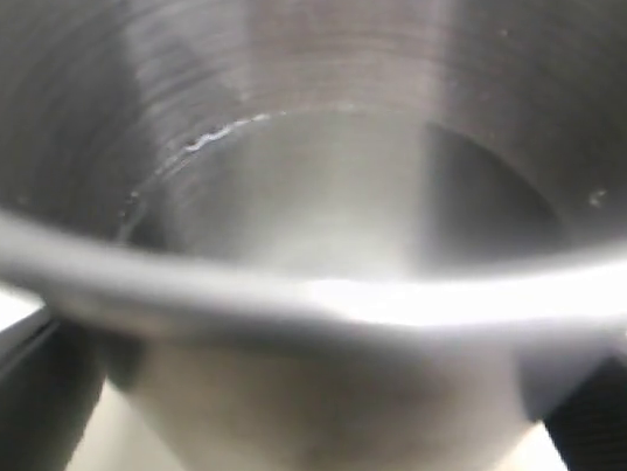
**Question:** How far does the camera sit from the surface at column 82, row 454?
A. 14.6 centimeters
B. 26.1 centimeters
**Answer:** A

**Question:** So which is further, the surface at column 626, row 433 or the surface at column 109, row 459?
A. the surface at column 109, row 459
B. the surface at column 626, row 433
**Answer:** A

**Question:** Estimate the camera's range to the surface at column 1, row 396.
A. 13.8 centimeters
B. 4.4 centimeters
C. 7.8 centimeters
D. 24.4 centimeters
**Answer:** C

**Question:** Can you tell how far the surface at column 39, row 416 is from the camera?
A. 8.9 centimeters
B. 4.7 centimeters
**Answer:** A

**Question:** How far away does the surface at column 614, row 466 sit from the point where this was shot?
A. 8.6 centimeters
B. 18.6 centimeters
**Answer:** A

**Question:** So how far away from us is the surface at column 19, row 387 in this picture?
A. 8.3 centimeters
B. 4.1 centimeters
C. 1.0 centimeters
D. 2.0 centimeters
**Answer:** A

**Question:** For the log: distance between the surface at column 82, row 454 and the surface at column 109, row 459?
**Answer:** 0.7 centimeters

